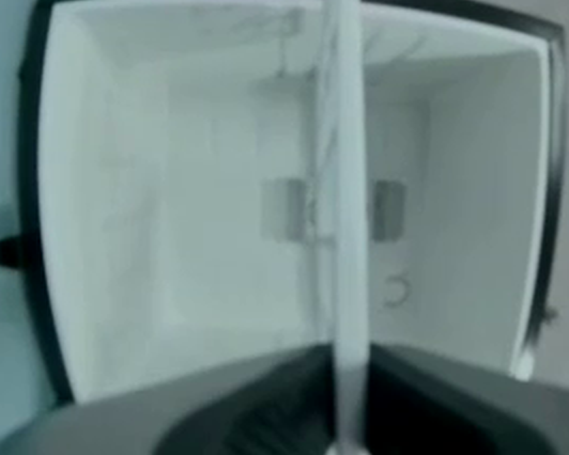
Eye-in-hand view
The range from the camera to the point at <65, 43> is 21 cm.
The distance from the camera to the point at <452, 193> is 35 cm.
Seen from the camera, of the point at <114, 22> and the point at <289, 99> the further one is the point at <289, 99>.
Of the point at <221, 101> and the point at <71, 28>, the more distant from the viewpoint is the point at <221, 101>.
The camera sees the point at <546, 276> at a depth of 23 cm.
